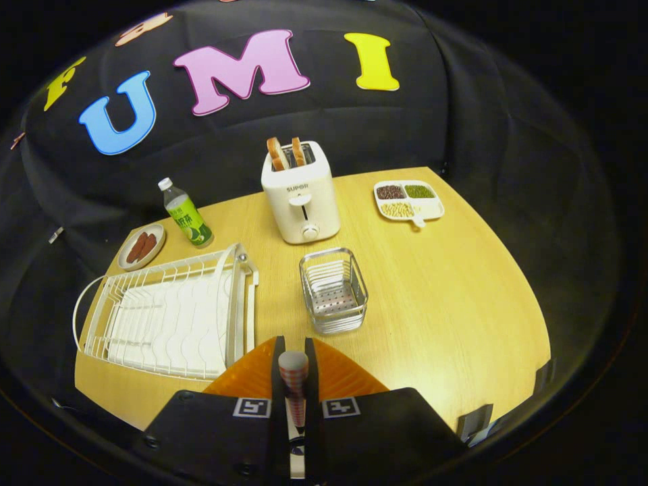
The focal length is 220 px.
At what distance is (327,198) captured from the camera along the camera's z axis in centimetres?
37.9

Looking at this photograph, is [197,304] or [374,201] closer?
[197,304]

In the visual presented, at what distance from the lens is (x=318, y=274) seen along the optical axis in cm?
33.8

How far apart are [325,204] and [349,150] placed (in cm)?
42.9

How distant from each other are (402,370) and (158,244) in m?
0.672

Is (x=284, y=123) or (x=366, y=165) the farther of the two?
(x=366, y=165)

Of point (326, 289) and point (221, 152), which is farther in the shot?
point (221, 152)

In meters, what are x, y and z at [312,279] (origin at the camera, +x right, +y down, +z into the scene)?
(-0.017, 0.065, 0.336)

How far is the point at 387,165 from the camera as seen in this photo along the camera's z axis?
2.522ft

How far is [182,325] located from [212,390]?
36.3 cm

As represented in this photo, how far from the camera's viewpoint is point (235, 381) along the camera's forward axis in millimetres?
69

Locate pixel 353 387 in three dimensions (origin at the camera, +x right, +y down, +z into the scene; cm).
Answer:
(1.4, 6.6, 7.0)

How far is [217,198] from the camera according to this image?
2.319 feet

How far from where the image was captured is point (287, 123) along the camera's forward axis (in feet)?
1.898

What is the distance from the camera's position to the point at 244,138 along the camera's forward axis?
0.578m

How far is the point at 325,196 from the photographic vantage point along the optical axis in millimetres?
376

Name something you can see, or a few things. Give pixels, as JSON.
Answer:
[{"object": "patterned spoon", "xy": [293, 378]}]

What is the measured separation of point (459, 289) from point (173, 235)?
0.745m
